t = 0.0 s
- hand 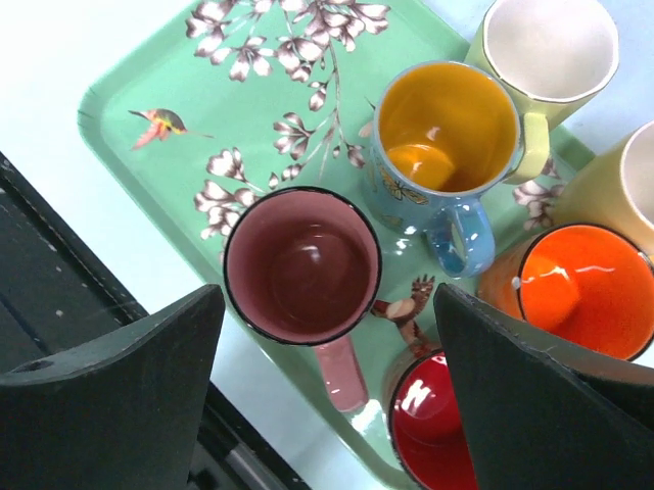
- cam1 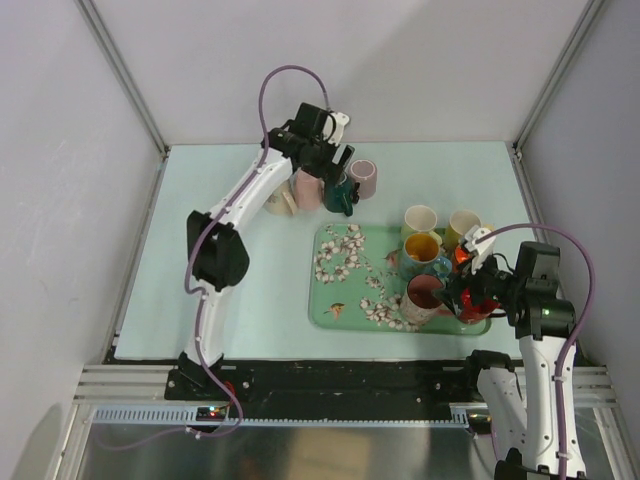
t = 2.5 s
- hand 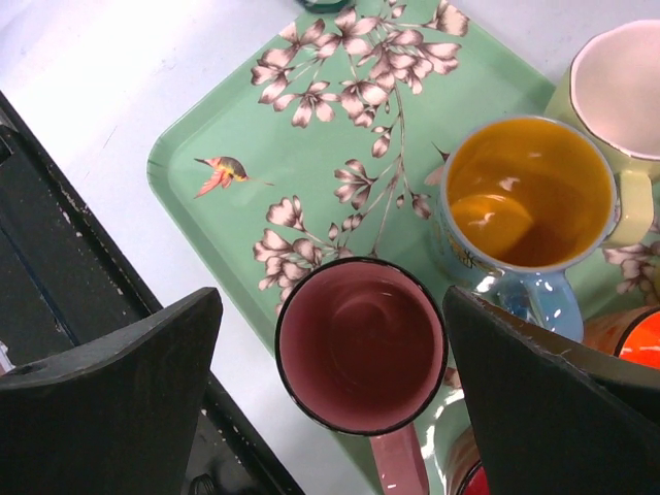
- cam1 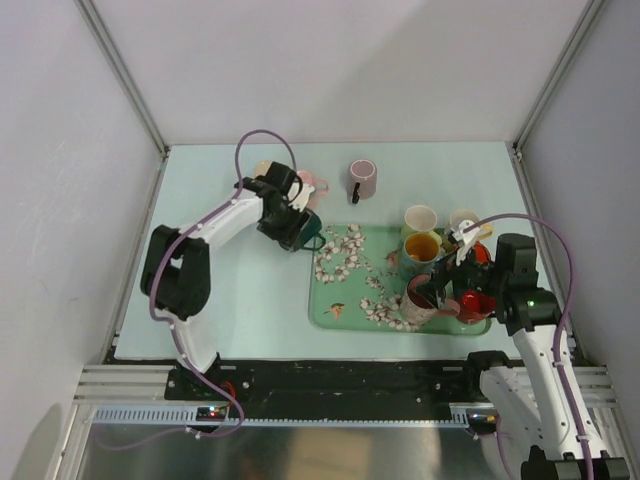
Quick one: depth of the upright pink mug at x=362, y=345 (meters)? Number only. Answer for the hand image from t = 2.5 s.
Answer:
0.306
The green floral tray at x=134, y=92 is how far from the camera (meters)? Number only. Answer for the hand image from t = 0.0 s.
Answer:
0.370
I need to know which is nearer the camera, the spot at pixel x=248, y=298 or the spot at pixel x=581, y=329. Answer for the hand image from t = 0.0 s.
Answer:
spot at pixel x=248, y=298
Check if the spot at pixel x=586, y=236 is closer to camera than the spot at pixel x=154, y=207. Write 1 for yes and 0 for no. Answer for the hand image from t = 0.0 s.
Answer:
1
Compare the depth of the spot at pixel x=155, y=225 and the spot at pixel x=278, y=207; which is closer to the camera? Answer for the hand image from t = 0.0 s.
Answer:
spot at pixel x=278, y=207
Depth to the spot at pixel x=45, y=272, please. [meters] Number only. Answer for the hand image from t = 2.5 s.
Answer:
0.383
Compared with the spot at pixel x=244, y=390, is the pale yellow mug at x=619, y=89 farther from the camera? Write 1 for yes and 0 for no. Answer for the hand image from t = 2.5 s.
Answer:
0
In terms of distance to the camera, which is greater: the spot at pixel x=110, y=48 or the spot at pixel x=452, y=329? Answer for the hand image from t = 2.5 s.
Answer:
spot at pixel x=110, y=48
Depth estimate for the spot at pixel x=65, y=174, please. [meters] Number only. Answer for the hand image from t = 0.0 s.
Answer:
0.363
